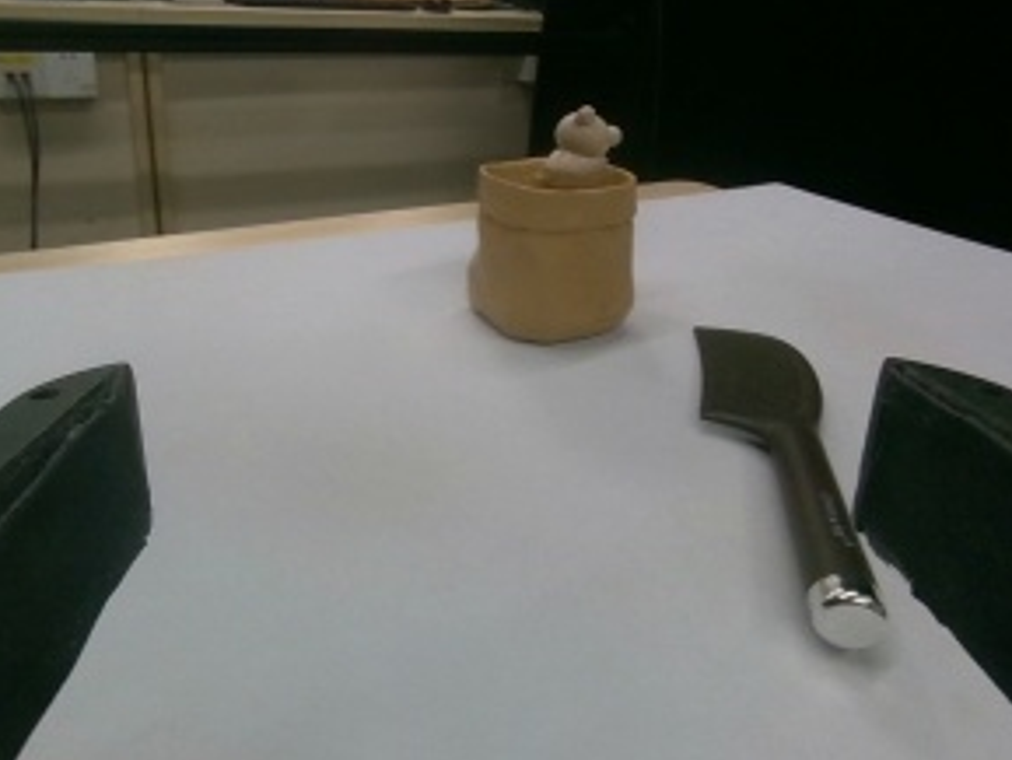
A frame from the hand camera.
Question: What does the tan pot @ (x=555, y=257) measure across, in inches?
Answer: 2.9 inches

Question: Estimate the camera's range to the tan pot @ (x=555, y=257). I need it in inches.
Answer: 13.9 inches

